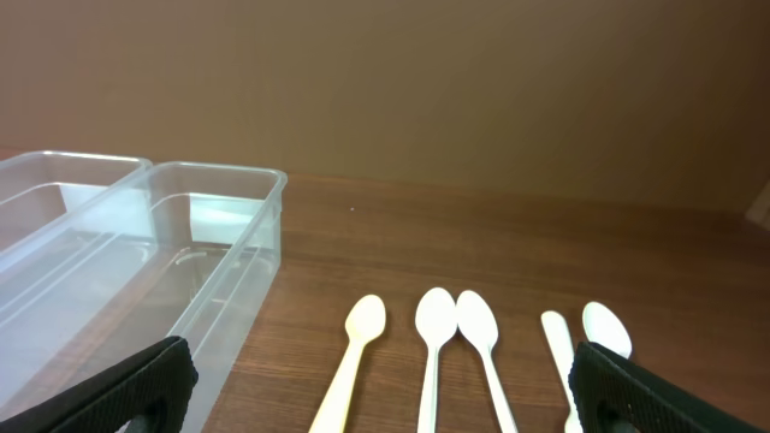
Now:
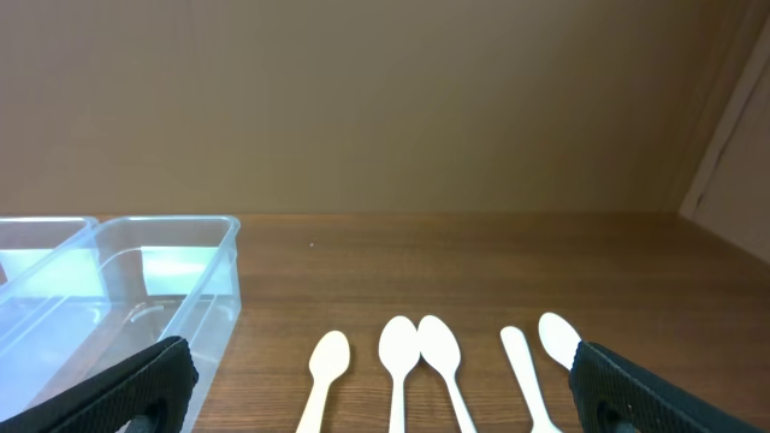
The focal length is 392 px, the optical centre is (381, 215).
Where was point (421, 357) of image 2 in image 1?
[458, 331]
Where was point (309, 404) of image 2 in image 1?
[343, 363]
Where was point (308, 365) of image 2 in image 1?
[344, 325]
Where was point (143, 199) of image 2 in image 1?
[191, 148]
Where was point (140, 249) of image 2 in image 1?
[188, 195]
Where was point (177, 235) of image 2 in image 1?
[225, 184]
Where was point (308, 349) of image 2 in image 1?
[344, 309]
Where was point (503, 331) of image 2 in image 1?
[544, 315]
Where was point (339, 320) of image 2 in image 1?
[377, 285]
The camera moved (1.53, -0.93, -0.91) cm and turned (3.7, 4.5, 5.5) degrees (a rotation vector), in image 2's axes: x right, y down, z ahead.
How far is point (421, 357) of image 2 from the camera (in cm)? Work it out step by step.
In image 1: (458, 331)
Lens distortion: small
Without the rotation = (458, 331) rotated by (-3.7, -4.5, -5.5) degrees = (440, 351)
Parallax in x = 440 − 421 = 19 px
Pixels from centre = 440 − 381 = 59 px
Depth = (focal length × move right − pixels from centre × move ahead) / parallax = (392 × 1.53 − 59 × (-0.91)) / 19 = (599.76 − (-53.69)) / 19 = 653.45 / 19 = 34.4 cm
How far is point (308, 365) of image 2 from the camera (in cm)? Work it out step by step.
In image 1: (344, 325)
Lens distortion: small
Without the rotation = (344, 325) rotated by (-3.7, -4.5, -5.5) degrees = (324, 359)
Parallax in x = 324 − 308 = 16 px
Pixels from centre = 324 − 381 = -57 px
Depth = (focal length × move right − pixels from centre × move ahead) / parallax = (392 × 1.53 − (-57) × (-0.91)) / 16 = (599.76 − 51.87) / 16 = 547.89 / 16 = 34.2 cm
